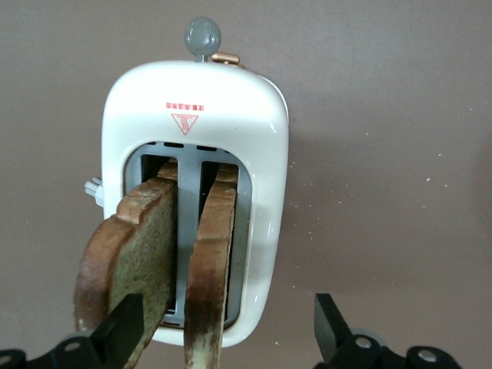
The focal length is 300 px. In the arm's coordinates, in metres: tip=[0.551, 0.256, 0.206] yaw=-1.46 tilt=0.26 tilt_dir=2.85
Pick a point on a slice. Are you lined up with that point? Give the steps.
Slice: pixel (211, 269)
Where the gripper would land: (230, 300)
Error right in the picture ≈ -0.007 m
Error up in the picture ≈ 0.028 m
Picture right, in the arm's axes = (cos(yaw), sin(yaw)) = (cos(-1.46), sin(-1.46)) = (0.111, -0.994)
Picture up, in the arm's axes = (-sin(yaw), cos(yaw)) = (0.994, 0.111)
Move = error right * picture right + error up * picture up = -0.007 * (0.111, -0.994) + 0.028 * (0.994, 0.111) = (0.027, 0.010) m
Goal = tip + move = (0.551, 0.256) + (0.027, 0.010) = (0.578, 0.266) m
Length of the move = sqrt(0.027^2 + 0.010^2) = 0.029 m
Lined up (within 0.02 m)? 0.029 >= 0.02, so no
